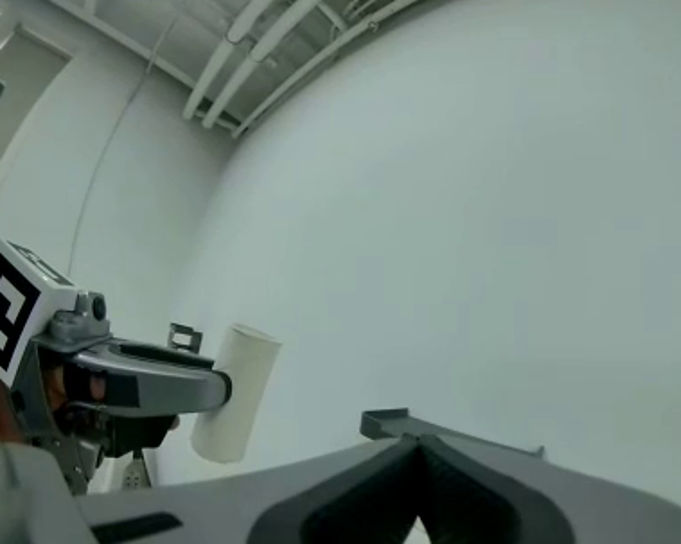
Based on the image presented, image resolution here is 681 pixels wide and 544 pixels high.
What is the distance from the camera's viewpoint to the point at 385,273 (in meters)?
0.446

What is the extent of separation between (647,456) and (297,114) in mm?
1628

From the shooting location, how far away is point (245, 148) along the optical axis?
1953 mm

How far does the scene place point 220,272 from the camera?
1.131 metres

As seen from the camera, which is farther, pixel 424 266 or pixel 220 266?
pixel 220 266

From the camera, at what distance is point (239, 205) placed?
4.292ft

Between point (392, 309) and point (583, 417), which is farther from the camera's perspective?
point (392, 309)

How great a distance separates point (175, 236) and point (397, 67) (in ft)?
6.364

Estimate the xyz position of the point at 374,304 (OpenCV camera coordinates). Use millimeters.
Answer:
(54, 52, 436)

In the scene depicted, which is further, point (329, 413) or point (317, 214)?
point (317, 214)

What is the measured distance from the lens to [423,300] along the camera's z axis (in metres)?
0.371

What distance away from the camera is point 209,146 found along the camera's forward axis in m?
2.267

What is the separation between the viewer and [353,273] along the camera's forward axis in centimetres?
50.6

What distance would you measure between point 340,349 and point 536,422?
319mm

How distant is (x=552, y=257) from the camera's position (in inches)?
10.16

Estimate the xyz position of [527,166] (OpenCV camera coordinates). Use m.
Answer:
(0.265, -0.168, 0.329)

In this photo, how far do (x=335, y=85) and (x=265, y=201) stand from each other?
0.620 meters
